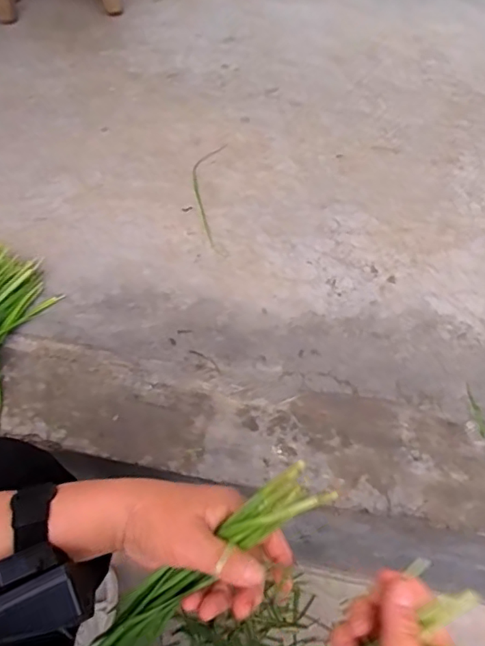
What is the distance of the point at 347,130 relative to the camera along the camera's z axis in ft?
2.682

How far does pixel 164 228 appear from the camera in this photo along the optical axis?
2.294 ft

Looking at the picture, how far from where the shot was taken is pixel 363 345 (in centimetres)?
58.6

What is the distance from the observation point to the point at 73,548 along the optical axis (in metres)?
0.339

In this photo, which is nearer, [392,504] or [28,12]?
[392,504]

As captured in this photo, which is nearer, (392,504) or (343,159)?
(392,504)

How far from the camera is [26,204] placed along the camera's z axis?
0.737 meters

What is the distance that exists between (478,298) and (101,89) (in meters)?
0.716

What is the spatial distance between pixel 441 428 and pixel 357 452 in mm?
91

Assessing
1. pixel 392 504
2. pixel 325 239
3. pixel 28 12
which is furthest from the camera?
pixel 28 12

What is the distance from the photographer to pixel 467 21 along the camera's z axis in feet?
3.344

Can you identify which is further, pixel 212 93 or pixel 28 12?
pixel 28 12

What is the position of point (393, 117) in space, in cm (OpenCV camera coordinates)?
(24.9, -34.2, 83.4)

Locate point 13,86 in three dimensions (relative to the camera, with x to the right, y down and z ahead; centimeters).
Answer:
(-40.0, -41.7, 91.2)

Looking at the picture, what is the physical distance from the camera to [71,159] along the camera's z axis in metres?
0.788

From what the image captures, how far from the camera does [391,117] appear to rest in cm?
83.0

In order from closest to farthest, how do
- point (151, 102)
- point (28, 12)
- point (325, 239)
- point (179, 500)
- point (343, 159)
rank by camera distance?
point (179, 500) → point (325, 239) → point (343, 159) → point (151, 102) → point (28, 12)

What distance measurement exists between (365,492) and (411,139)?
0.566 metres

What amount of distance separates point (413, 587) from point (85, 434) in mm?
352

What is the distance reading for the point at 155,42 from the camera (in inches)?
38.80

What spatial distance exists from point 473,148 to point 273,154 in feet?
1.019

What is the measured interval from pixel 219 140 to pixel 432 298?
0.416 metres

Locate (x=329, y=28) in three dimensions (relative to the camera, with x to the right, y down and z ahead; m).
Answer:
(0.171, -0.580, 0.991)
